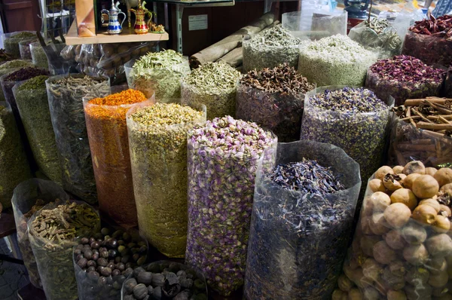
<question>What is the true 3D distance from the plastic bag of spice @ (221, 197) to the wooden shelf @ (113, 38) (centimeters)? Round it. Leave out the unit.</question>
<answer>83</answer>
<question>How far from the spot at (274, 237) is the spot at (60, 130) (centimeters)? Round it. Leave out the unit.</question>
<answer>97</answer>
<question>Give me the depth of the plastic bag of spice @ (221, 197). (Unit: centimeters) Round it. Leave out the unit.</question>
<answer>147</answer>
<question>Could you estimate how much farther the wooden shelf @ (113, 38) is from the camera than the spot at (261, 142) (centimeters)? Round it. Leave out the unit.</question>
<answer>49</answer>
<question>i need the depth for the spot at (60, 130)
(Unit: centimeters) Round it. Leave out the unit.</question>
<answer>195</answer>
